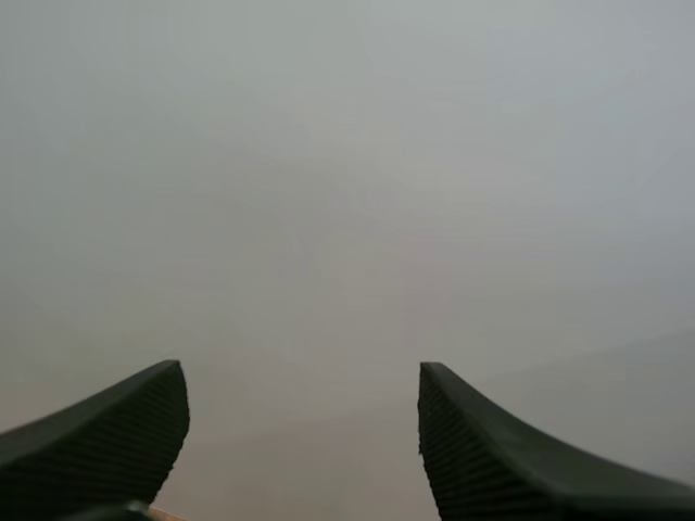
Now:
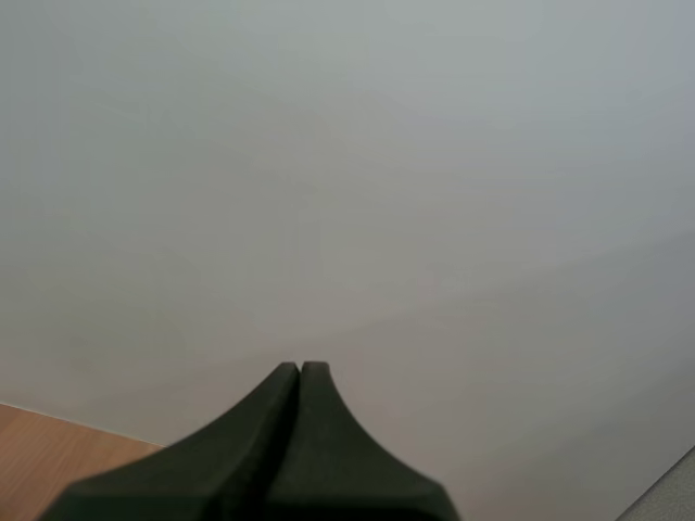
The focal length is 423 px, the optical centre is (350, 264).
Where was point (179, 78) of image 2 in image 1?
[235, 189]
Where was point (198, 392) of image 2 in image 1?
[222, 464]
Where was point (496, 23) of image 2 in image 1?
[500, 156]
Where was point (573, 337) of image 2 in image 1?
[584, 427]
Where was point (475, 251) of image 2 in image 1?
[487, 342]
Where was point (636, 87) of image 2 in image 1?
[622, 208]
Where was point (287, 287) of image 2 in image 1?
[314, 367]
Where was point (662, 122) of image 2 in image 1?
[648, 237]
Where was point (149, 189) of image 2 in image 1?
[199, 276]
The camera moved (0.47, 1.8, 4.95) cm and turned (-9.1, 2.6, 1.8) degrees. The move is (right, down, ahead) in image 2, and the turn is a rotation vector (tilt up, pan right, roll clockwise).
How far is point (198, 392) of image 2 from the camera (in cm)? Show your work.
In image 1: (222, 464)
Lens distortion: small
Corrected for the turn = (222, 464) rotated by (9.1, -2.6, -1.8) degrees = (214, 393)
Shift in x = 214 - 198 = 16 px
Pixels from centre = 214 - 350 = -136 px
Depth = (focal length * move right - pixels from centre * move ahead) / shift = (423 * 0.47 - (-136) * 4.95) / 16 = (198.81 - (-673.2)) / 16 = 872.01 / 16 = 54.5 cm
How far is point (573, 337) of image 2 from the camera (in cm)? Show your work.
In image 1: (584, 427)
Lens distortion: small
Corrected for the turn = (584, 427) rotated by (9.1, -2.6, -1.8) degrees = (554, 344)
Shift in x = 554 - 573 = -19 px
Pixels from centre = 554 - 350 = 204 px
Depth = (focal length * move right - pixels from centre * move ahead) / shift = (423 * 0.47 - 204 * 4.95) / (-19) = (198.81 - 1009.8) / (-19) = -810.99 / (-19) = 42.7 cm
